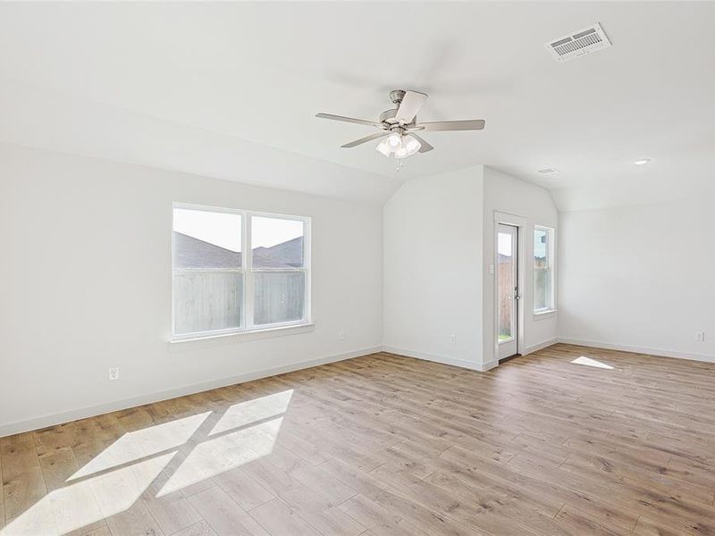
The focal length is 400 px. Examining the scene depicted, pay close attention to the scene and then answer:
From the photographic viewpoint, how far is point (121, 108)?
3.40 meters

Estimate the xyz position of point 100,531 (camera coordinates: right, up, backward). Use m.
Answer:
(-1.38, -1.41, -2.19)

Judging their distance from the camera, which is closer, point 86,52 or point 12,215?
point 86,52

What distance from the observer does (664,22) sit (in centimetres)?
210

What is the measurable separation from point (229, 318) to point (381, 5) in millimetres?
3902

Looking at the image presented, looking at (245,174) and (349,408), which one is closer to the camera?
(349,408)

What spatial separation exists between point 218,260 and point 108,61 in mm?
2529

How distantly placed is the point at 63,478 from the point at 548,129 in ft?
15.8

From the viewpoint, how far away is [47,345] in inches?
144

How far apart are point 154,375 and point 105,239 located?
147cm

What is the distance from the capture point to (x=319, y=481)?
2.63 metres

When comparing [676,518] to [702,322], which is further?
[702,322]

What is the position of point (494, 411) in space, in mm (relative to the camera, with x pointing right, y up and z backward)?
(1347, -1404, -3820)

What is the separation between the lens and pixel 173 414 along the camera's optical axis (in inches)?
153

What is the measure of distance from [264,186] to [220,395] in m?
2.58

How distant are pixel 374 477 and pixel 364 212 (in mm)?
4341

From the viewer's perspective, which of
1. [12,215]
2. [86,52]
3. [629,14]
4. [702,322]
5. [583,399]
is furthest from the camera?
[702,322]

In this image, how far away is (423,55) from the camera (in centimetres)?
250

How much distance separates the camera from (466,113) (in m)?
3.39

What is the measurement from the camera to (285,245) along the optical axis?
18.1 ft

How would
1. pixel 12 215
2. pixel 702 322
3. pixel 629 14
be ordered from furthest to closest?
pixel 702 322, pixel 12 215, pixel 629 14

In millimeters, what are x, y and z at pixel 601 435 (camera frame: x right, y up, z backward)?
(2059, -1410, -3244)

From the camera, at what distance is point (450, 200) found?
5.62 metres
